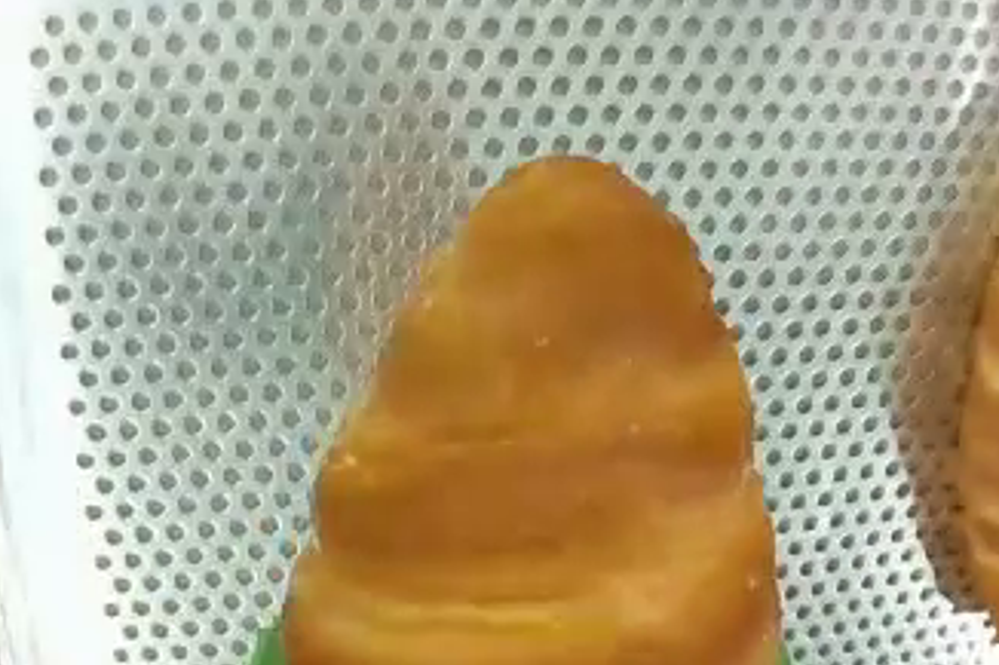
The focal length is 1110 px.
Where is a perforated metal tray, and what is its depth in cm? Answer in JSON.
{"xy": [216, 99], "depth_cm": 24.4}
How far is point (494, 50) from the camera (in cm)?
24.9
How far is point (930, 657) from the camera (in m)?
0.323
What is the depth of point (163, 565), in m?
0.274
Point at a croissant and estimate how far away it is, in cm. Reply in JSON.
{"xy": [534, 602], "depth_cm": 10.1}
